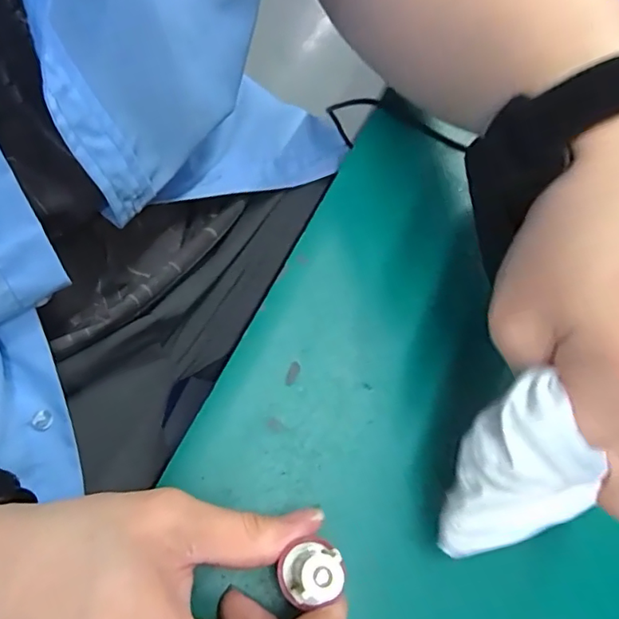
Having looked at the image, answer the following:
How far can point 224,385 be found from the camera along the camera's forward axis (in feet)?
0.766

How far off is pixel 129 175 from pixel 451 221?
165 millimetres

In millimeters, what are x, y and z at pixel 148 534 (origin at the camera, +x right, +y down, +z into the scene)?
(-54, 74, 169)

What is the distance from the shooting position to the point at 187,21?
0.238m

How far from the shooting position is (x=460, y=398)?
24.9cm

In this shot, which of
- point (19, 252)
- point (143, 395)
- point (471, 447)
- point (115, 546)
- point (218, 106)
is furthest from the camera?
point (143, 395)

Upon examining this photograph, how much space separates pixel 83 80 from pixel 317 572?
0.209 meters

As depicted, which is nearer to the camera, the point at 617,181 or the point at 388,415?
the point at 617,181

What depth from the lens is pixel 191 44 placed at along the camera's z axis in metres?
0.244

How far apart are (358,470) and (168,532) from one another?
9.0 centimetres

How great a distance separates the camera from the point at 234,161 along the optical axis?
1.236ft

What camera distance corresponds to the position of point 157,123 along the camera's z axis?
0.253 m

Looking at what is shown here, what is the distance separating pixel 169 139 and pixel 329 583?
213 millimetres

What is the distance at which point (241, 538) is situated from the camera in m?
0.191

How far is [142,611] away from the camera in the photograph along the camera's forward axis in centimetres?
14.7

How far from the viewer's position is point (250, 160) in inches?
15.02

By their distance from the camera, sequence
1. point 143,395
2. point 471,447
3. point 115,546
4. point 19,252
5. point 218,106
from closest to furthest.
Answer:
point 115,546 → point 471,447 → point 19,252 → point 218,106 → point 143,395

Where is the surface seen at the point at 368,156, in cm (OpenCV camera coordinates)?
(2.9, -8.3, 30.1)

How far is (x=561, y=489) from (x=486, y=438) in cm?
2.6

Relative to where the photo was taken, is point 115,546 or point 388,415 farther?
point 388,415

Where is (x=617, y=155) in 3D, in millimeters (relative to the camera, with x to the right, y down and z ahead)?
(92, -47, 180)

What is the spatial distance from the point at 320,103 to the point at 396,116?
0.489ft

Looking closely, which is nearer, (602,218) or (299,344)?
(602,218)
